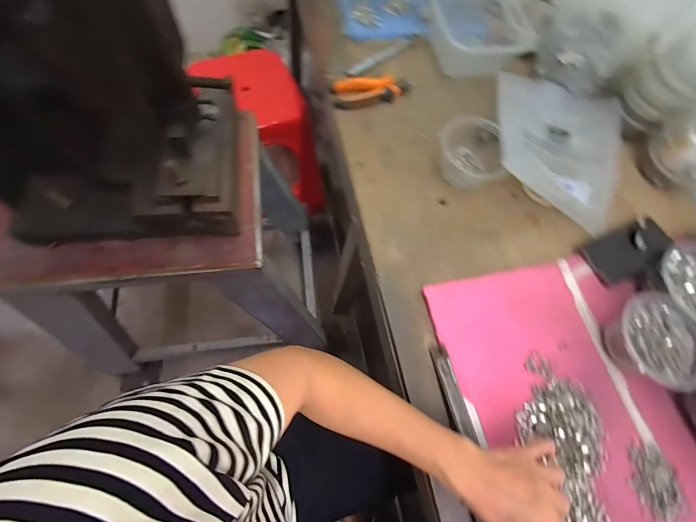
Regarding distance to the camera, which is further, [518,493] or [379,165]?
[379,165]

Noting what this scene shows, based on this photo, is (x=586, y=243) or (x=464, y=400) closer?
(x=464, y=400)

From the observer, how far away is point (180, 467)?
0.532ft

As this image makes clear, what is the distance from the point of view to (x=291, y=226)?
1011 millimetres

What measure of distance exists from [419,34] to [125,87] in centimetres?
56.8

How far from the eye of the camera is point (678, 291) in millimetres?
434

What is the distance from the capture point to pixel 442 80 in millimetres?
610

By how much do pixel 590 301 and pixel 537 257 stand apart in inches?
3.70

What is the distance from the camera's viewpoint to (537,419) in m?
0.40

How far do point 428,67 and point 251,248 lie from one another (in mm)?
481

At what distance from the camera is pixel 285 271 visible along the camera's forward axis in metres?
1.09

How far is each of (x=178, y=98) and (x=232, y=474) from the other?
39.8 centimetres

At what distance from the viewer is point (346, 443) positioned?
0.56 meters

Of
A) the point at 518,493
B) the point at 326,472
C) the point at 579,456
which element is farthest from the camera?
the point at 326,472

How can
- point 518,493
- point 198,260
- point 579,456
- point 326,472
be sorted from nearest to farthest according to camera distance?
point 518,493, point 579,456, point 198,260, point 326,472

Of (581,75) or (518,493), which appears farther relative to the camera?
(581,75)

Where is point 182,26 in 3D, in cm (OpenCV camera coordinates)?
(-57.0, -81.1, 110.5)

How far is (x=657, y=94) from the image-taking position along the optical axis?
549mm

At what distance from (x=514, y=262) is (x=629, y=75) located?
16.62 inches

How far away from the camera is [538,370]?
0.43 metres

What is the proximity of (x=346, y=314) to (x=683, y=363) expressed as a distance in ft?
2.57

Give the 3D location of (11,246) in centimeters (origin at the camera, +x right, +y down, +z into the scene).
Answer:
(-48.9, -2.0, 46.5)

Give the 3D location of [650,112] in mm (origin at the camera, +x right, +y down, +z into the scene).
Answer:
(530, -261, 562)
